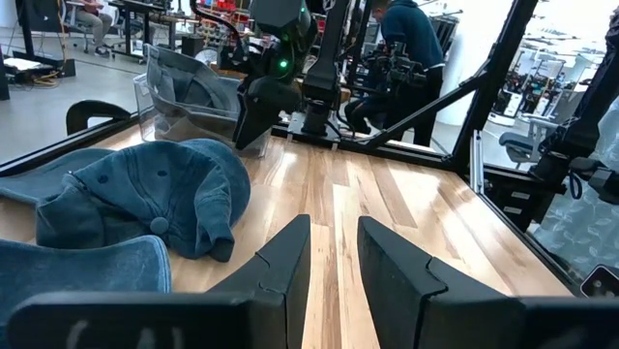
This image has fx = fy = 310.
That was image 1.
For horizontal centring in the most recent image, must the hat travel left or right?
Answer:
Right.
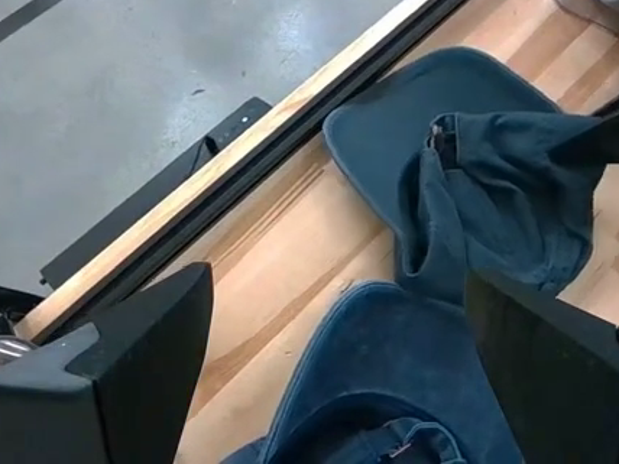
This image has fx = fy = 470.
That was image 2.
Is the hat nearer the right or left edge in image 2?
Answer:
Right.
